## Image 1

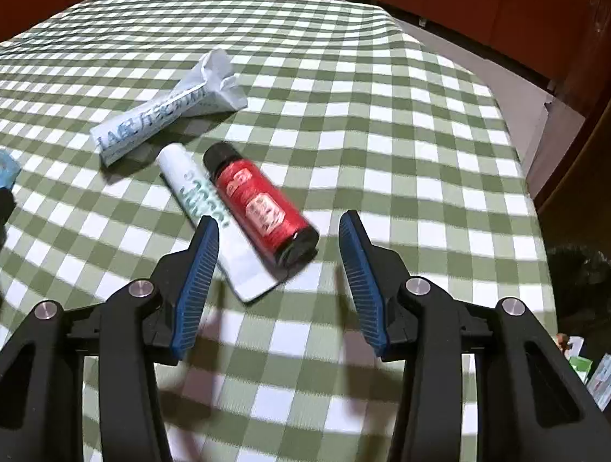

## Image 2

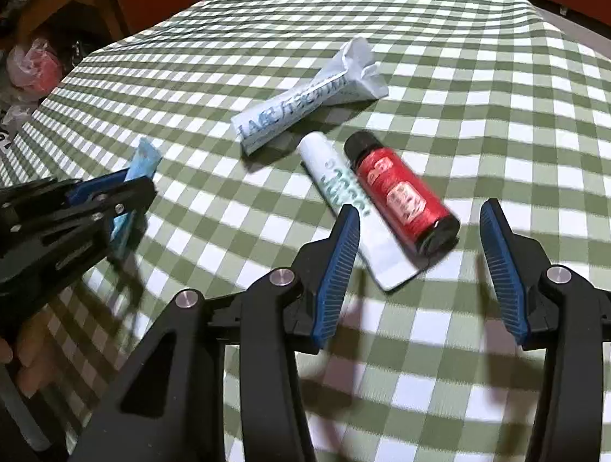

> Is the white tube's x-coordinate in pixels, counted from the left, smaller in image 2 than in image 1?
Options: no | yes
no
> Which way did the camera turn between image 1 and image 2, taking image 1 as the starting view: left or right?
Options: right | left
left
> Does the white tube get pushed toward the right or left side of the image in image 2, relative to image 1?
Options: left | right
right
